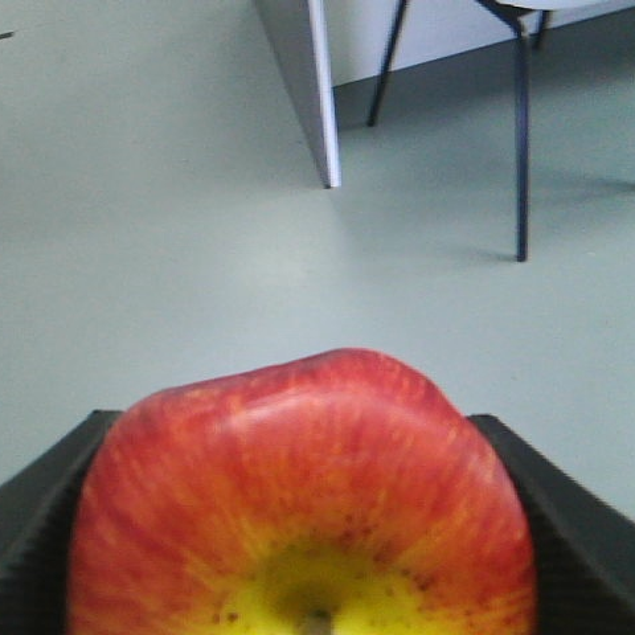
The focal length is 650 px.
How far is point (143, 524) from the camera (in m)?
0.089
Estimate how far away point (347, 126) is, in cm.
158.0
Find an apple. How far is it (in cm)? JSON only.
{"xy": [315, 495], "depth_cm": 9.2}
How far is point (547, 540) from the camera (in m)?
0.090
